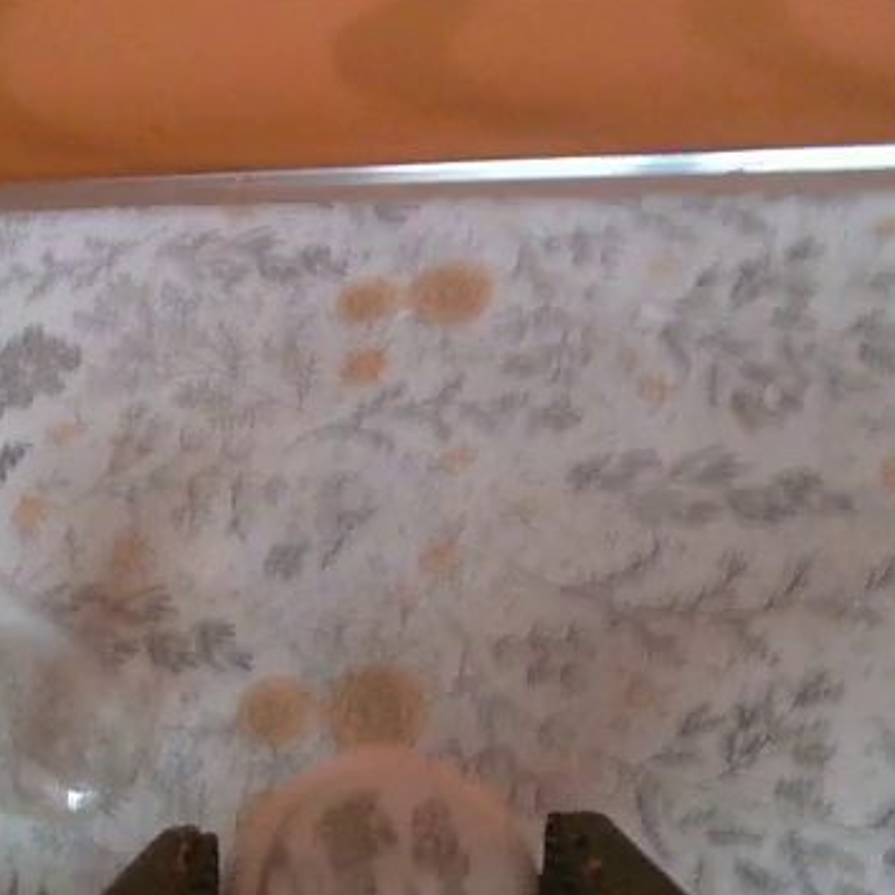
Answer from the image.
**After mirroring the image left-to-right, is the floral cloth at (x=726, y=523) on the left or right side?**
Left.

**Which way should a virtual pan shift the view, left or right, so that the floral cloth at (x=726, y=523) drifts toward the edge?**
Left.

